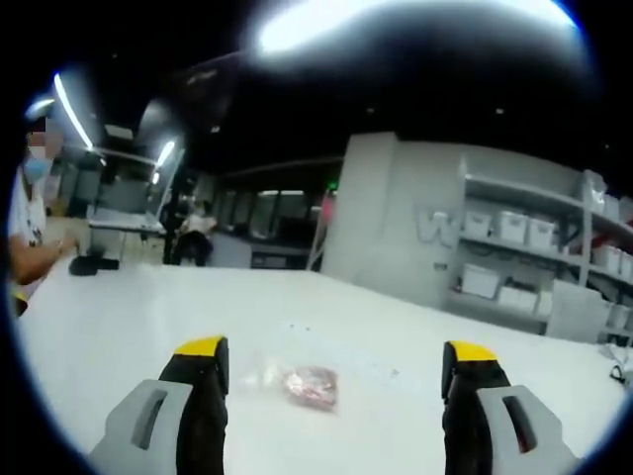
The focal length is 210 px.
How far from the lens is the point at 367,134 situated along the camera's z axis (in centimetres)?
284.6

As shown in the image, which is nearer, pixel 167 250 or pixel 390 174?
pixel 167 250

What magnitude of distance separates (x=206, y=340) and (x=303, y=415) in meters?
0.172

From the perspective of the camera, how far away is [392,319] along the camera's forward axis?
0.598 metres

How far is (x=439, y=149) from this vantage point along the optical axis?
95.84 inches

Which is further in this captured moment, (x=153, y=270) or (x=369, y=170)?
(x=369, y=170)

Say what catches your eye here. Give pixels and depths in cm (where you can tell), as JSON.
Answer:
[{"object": "resealable bag", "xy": [297, 383], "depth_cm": 22.0}, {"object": "table", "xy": [129, 327]}]

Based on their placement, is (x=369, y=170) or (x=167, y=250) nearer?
(x=167, y=250)

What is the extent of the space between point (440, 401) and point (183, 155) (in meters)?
0.846

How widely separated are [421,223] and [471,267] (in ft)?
3.034

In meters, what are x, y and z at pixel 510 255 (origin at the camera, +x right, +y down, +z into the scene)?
(2.109, 0.109, 1.772)

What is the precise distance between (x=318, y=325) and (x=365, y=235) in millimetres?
2313

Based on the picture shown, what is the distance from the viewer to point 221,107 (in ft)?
1.458

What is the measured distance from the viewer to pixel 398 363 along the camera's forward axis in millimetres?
335

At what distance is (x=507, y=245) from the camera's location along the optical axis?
1.383m

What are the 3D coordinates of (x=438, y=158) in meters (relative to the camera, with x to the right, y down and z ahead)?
(1.496, -1.207, 2.435)

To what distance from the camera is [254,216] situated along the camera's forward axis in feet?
13.045

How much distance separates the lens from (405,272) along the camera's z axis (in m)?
2.502
